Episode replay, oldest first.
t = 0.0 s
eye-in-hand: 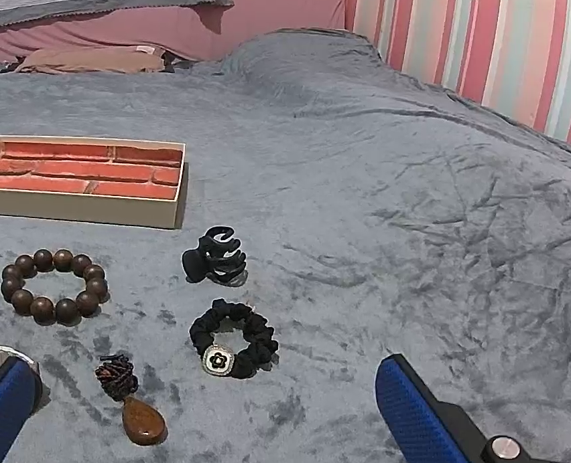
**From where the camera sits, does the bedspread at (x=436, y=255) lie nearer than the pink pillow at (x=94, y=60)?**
Yes.

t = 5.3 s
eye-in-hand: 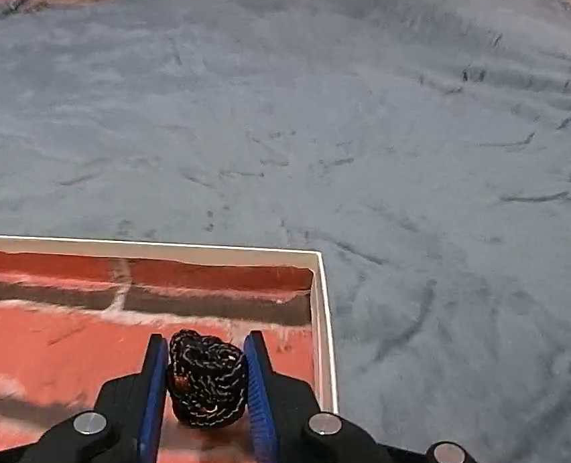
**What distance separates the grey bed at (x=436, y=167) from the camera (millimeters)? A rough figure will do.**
Approximately 370 mm.

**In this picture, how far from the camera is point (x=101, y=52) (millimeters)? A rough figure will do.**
Approximately 596 mm.

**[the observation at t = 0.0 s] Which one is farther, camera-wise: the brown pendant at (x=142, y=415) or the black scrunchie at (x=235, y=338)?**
The black scrunchie.

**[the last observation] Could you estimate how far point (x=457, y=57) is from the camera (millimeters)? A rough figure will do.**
Approximately 559 mm.

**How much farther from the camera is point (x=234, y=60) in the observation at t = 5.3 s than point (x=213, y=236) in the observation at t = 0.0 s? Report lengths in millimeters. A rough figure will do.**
183 mm.

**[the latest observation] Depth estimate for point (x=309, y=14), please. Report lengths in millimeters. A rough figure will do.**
Approximately 812 mm.

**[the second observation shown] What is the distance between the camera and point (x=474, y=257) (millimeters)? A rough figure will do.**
Approximately 283 mm.

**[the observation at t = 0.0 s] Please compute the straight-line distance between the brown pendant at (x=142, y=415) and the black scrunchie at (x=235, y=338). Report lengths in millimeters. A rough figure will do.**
Approximately 111 mm.

